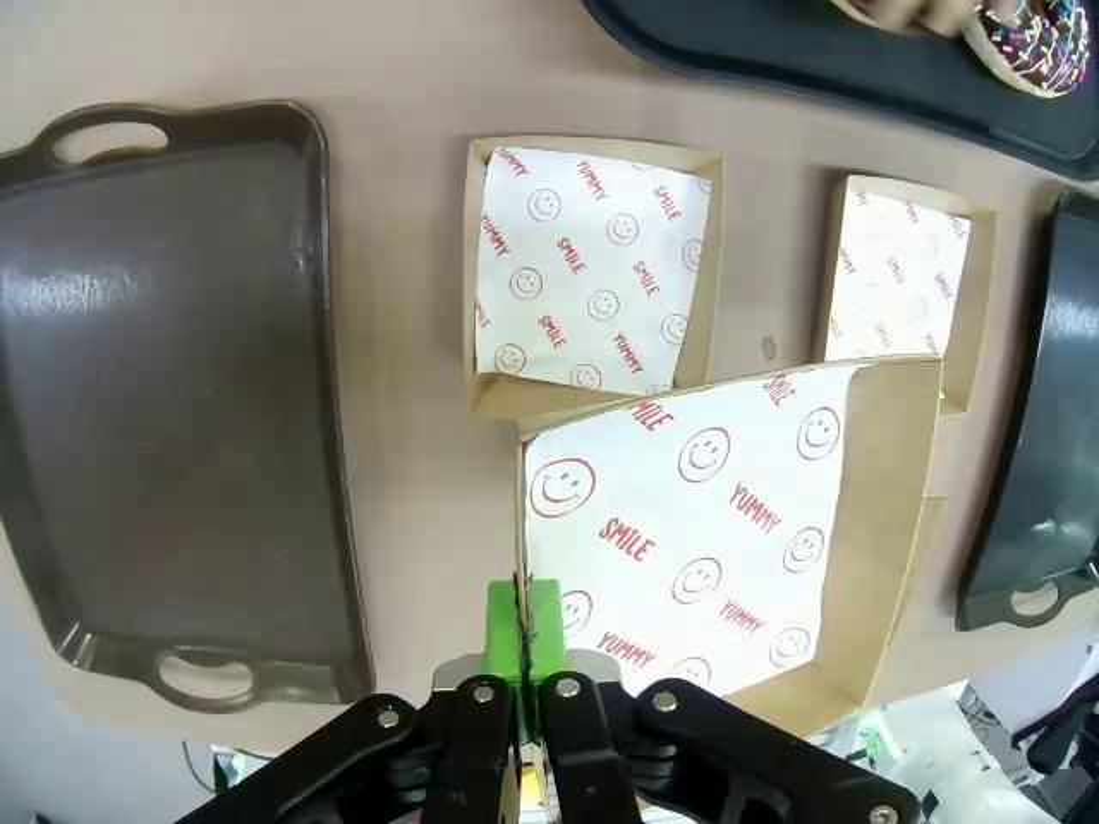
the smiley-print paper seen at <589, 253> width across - 0.124 metres
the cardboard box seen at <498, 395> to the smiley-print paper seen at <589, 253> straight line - 0.094 metres
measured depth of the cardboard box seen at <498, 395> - 0.347 metres
